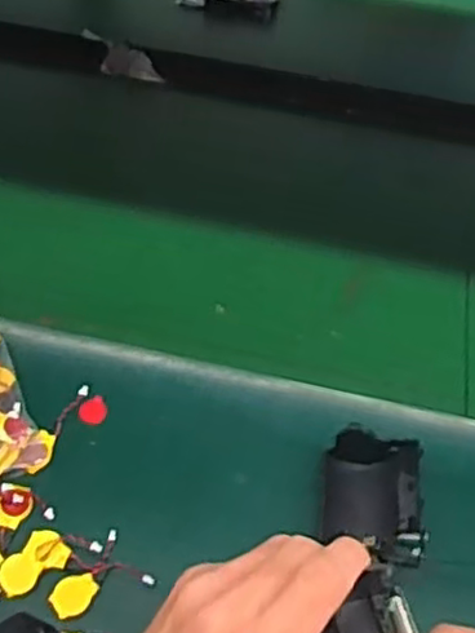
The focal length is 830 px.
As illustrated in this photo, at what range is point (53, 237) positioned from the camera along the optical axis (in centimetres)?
58.9

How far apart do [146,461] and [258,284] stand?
0.160 meters

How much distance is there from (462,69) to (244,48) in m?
0.469

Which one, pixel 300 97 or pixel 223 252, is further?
pixel 300 97

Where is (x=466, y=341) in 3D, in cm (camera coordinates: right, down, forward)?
(15.6, 1.7, 57.5)

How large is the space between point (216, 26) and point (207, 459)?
49.1 cm

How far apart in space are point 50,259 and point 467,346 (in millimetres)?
293

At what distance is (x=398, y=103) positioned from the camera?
2.391 feet

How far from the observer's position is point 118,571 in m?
0.449

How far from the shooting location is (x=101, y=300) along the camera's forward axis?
0.556 metres

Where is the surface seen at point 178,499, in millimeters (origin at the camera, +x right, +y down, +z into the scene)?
(-34, 104, 481)

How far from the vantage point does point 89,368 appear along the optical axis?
516 millimetres

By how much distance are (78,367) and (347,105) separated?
0.356 metres

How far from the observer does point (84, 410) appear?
50.3cm

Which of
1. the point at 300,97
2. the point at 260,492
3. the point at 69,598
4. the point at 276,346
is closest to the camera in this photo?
the point at 69,598

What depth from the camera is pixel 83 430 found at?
49.9cm

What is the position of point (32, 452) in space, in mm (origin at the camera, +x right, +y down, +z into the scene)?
(-118, 78, 480)

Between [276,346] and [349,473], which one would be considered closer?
[349,473]

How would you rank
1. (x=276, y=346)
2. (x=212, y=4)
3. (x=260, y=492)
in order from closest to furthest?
(x=260, y=492) < (x=276, y=346) < (x=212, y=4)

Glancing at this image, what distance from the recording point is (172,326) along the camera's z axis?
559 millimetres

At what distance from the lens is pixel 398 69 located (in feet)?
3.825

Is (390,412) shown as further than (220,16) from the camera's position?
No

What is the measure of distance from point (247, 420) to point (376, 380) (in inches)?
3.93
